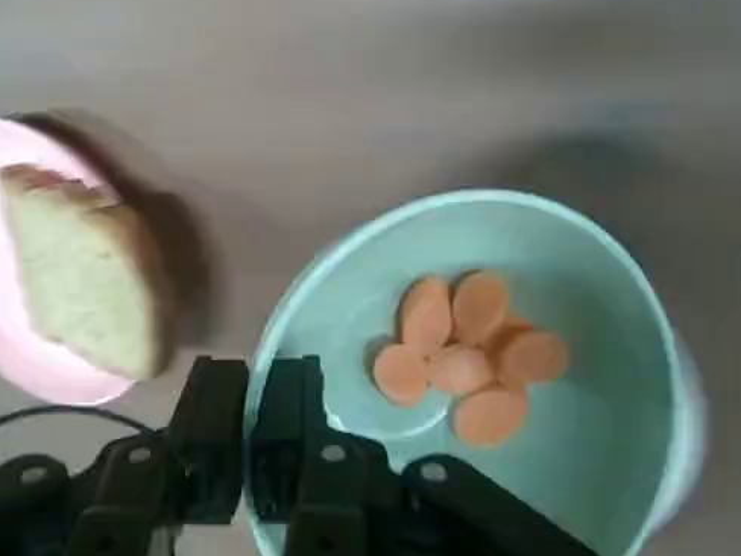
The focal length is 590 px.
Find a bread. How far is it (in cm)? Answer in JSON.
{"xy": [85, 249], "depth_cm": 31.0}
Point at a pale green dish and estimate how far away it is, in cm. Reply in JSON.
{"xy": [588, 462], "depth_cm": 16.1}
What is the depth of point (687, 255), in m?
0.231
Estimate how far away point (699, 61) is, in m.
0.209
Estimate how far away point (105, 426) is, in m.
0.437
